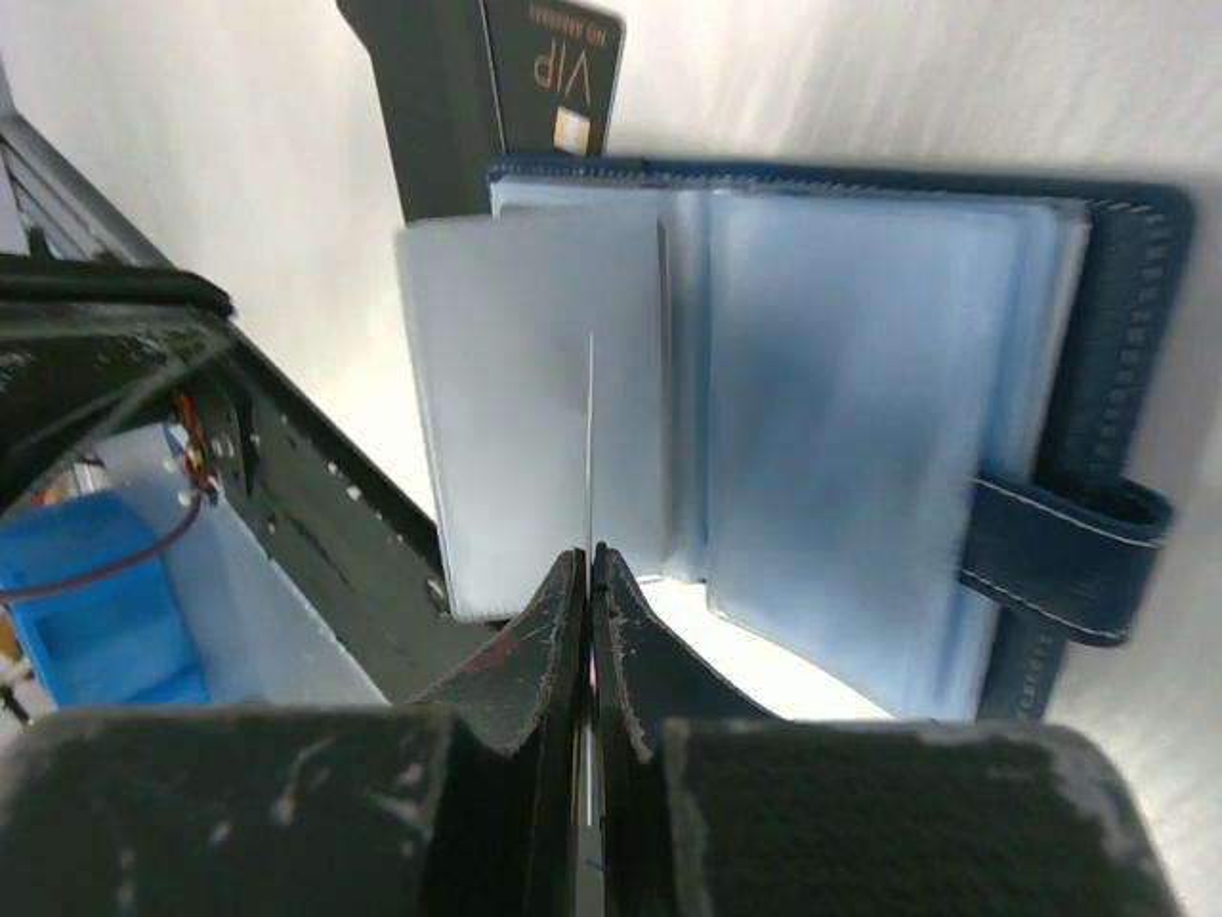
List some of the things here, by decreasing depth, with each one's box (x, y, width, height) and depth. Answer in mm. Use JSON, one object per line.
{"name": "blue plastic bin", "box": [0, 491, 208, 216], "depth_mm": 655}
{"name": "black VIP card", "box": [483, 0, 141, 155], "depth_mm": 172}
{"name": "blue card holder wallet", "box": [489, 155, 704, 565], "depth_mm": 111}

